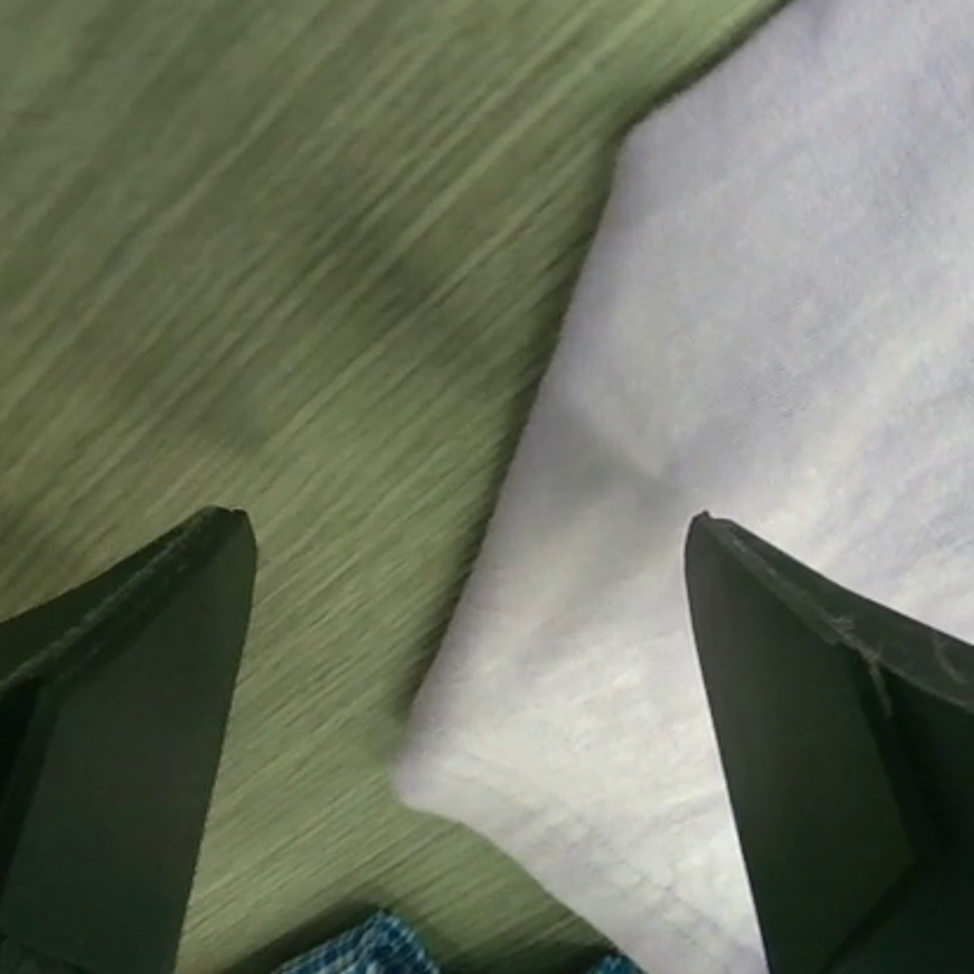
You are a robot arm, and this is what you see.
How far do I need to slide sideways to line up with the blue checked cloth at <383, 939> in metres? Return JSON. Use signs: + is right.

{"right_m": -0.023}

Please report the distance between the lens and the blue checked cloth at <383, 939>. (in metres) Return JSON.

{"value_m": 0.231}

